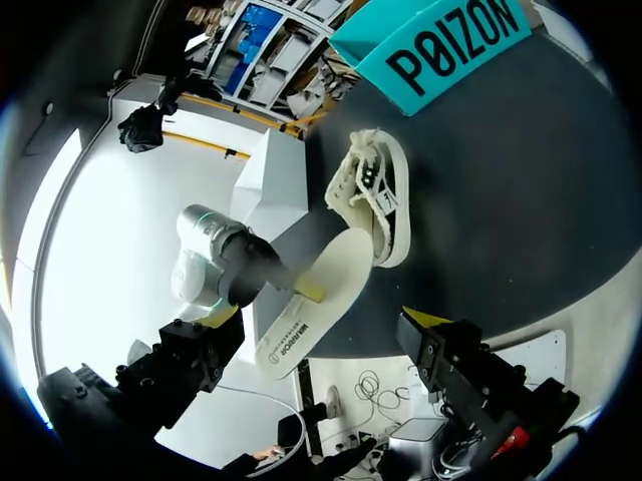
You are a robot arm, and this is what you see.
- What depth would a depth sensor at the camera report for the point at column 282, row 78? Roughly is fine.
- 1765 millimetres
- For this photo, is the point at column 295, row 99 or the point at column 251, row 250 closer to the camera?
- the point at column 251, row 250
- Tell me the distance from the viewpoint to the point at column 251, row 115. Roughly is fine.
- 1831 millimetres
